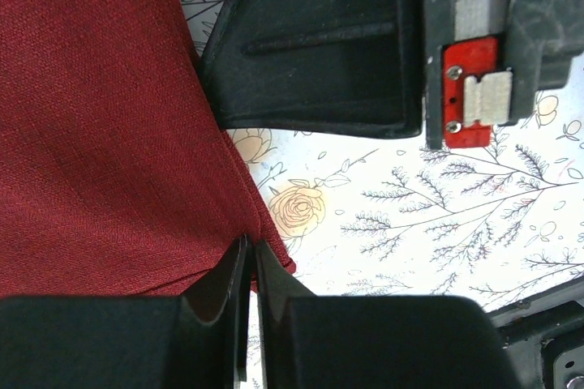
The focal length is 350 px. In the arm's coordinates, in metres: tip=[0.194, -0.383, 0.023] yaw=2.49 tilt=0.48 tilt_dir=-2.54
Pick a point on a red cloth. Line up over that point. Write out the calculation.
Red cloth: pixel (86, 196)
Where the gripper would land: (247, 230)
Gap right in the image ≈ -0.065 m
Gap up in the image ≈ 0.021 m
Image right, in the arm's axes = (cos(yaw), sin(yaw)) = (cos(2.49), sin(2.49)) = (-0.795, 0.606)
Image up, in the arm's axes = (-sin(yaw), cos(yaw)) = (-0.606, -0.795)
Move = gap right × image right + gap up × image up = -0.065 × (-0.795, 0.606) + 0.021 × (-0.606, -0.795) = (0.039, -0.056) m
Goal = tip + move = (0.194, -0.383) + (0.039, -0.056) = (0.233, -0.439) m
Length of the move = √(0.039² + (-0.056)²) = 0.068 m
Lined up to begin with (within 0.02 m)? 0.068 ≥ 0.02, so no
